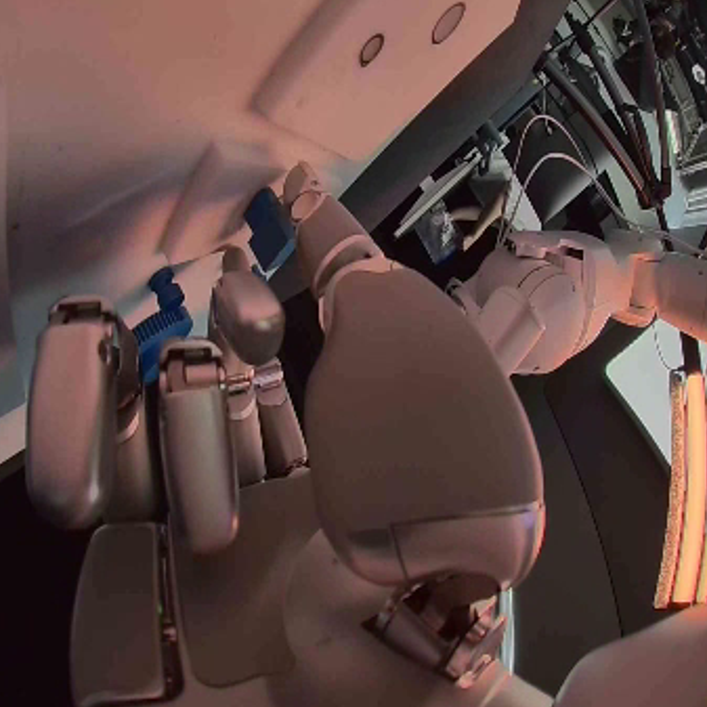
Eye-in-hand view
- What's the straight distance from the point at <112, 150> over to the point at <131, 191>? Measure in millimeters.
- The real-world distance between the point at <112, 150> and the point at <131, 191> is approximately 18 mm.
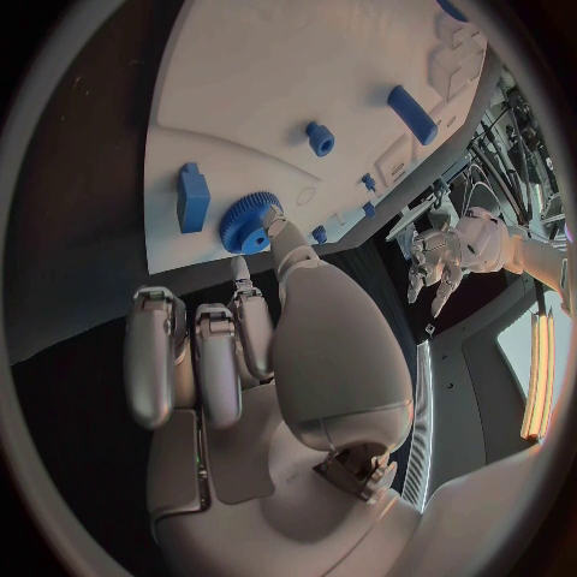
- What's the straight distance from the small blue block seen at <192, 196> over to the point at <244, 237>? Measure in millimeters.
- The real-world distance between the small blue block seen at <192, 196> and the point at <244, 237> is approximately 64 mm.
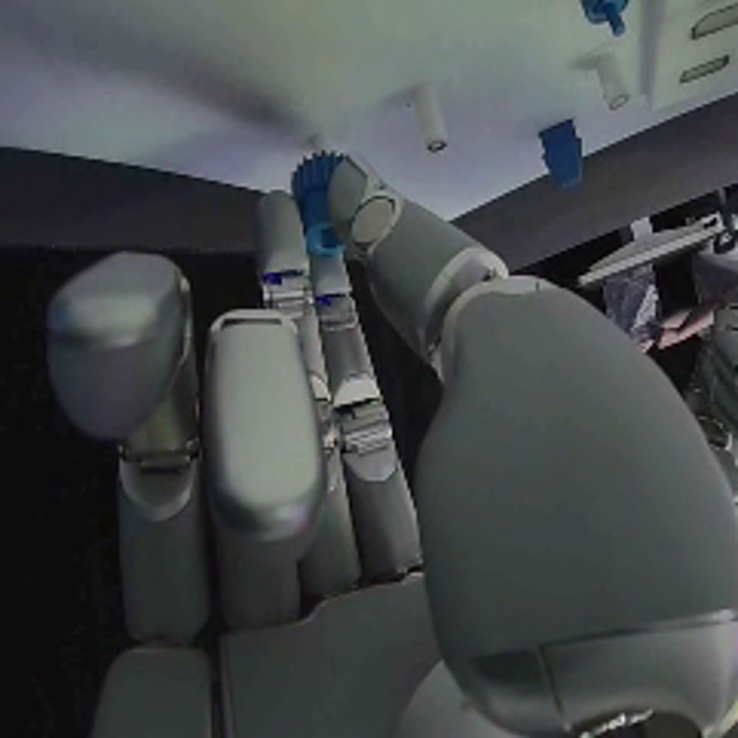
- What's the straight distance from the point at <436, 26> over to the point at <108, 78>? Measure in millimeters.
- The real-world distance between the point at <436, 26> and the point at <108, 78> is approximately 91 mm.
